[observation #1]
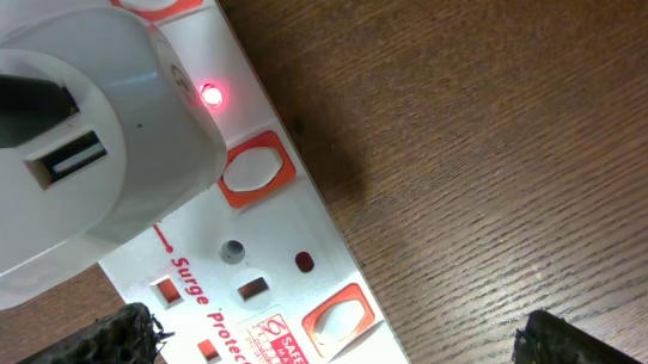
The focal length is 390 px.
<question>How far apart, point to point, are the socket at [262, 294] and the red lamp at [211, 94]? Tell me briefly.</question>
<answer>Around 2 inches.</answer>
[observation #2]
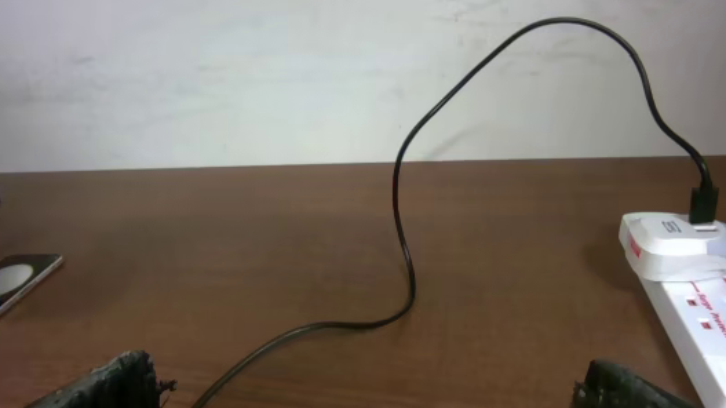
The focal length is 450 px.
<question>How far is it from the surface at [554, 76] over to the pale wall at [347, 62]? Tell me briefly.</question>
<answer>Roughly 10 inches.</answer>
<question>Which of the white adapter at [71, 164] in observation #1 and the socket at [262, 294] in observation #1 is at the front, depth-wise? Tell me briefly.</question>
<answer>The white adapter, I think.</answer>
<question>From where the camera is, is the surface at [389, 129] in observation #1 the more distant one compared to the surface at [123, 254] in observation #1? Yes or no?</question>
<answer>yes</answer>
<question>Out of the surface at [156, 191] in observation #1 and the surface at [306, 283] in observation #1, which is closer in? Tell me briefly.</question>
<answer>Closer: the surface at [156, 191] in observation #1</answer>
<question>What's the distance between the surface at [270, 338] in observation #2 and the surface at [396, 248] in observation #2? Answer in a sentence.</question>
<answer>It's about 6 inches.</answer>
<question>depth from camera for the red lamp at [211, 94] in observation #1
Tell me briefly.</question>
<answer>4 inches from the camera.</answer>
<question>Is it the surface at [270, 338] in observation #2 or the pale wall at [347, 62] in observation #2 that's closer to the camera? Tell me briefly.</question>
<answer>Closer: the surface at [270, 338] in observation #2</answer>
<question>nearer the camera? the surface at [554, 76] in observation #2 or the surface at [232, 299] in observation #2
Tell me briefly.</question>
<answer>Looks like the surface at [232, 299] in observation #2.</answer>
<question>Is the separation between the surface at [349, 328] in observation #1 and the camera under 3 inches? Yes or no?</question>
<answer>no</answer>
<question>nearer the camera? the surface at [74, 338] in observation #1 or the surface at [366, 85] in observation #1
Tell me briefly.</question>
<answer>The surface at [74, 338] in observation #1.</answer>
